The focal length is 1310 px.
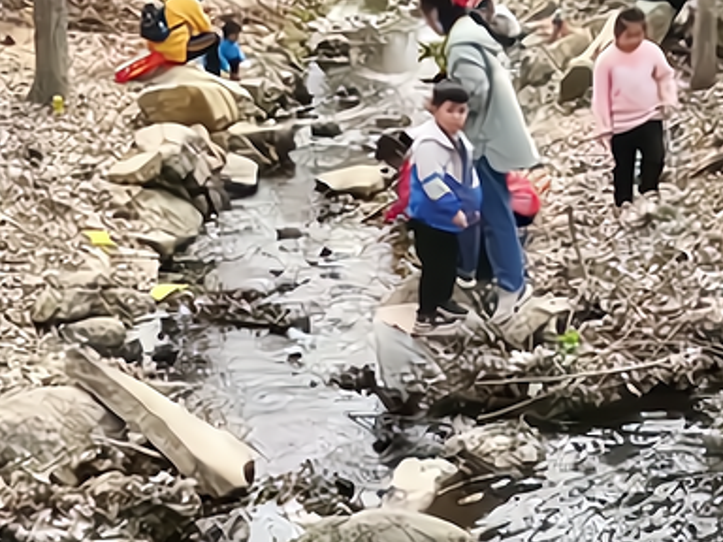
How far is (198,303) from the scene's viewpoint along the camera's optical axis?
534cm

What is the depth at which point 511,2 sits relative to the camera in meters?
9.18

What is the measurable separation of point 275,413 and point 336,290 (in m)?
1.09

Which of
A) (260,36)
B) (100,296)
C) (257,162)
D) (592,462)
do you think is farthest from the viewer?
(260,36)

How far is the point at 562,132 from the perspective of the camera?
267 inches

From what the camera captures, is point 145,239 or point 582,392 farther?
point 145,239

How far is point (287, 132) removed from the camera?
24.4 feet

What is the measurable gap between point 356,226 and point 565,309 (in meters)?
1.78

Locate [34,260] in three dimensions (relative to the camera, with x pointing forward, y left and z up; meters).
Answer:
(5.35, 1.32, 0.04)

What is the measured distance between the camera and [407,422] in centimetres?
434

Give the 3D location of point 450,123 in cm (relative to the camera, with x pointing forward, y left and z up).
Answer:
(422, -29, 48)

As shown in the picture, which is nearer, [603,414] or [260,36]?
[603,414]

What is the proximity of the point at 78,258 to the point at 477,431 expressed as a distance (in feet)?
6.87

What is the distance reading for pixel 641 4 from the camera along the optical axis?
777 centimetres

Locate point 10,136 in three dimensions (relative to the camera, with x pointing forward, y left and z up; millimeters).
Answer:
(6480, 1722, 660)

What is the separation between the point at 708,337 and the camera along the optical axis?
4568 mm

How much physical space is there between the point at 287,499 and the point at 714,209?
251cm

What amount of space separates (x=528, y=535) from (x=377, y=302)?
182 centimetres

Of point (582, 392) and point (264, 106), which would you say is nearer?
point (582, 392)

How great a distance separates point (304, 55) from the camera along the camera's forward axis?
9.37m

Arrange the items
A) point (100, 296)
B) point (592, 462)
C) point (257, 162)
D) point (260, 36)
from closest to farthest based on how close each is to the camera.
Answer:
point (592, 462), point (100, 296), point (257, 162), point (260, 36)

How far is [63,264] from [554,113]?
117 inches

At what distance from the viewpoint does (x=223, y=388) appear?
15.2ft
